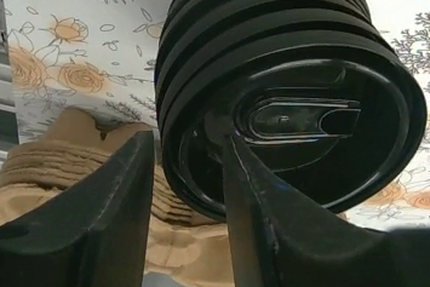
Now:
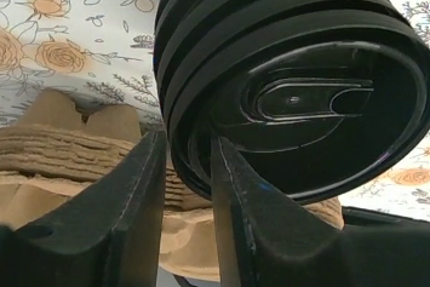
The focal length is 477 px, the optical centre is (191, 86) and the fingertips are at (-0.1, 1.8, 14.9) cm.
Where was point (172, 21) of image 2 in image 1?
[171, 40]
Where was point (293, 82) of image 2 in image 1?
[284, 102]
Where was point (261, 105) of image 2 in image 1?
[251, 123]
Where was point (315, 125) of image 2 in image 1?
[307, 145]
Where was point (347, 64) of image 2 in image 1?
[334, 85]
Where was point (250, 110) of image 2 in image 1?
[241, 127]
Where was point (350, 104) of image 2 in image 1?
[339, 125]
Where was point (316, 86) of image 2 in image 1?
[306, 106]
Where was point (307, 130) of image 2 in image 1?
[300, 150]
